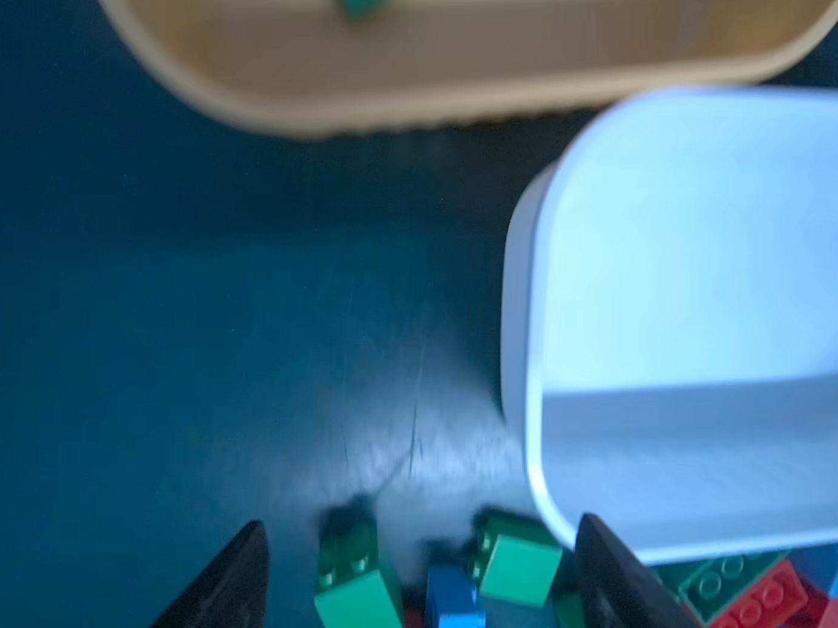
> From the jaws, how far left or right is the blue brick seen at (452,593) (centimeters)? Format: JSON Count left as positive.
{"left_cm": -1.9}
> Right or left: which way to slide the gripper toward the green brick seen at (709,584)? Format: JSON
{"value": "right"}
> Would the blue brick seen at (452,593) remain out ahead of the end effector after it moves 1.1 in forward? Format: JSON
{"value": true}
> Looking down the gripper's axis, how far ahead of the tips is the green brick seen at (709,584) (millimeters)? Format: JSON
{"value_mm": 71}
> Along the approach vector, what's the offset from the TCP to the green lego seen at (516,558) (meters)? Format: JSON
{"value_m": 0.070}
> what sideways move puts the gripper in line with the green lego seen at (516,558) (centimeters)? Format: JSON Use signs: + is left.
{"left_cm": -5.3}
